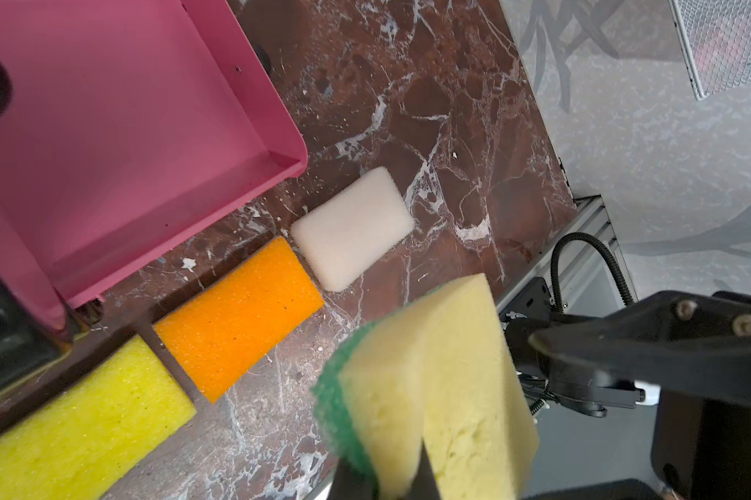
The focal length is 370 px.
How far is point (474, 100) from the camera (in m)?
0.496
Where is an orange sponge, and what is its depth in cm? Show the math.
Location: (235, 321)
Edges: (217, 282), (267, 351)
Apparent size = √((267 - 217)² + (351 - 282)²) = 85 px
Actual size ≈ 6.7 cm
Distance = focal length × actual size / apparent size = 370 × 6.7 / 85 = 29.2 cm
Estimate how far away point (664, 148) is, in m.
0.541
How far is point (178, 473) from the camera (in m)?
0.284
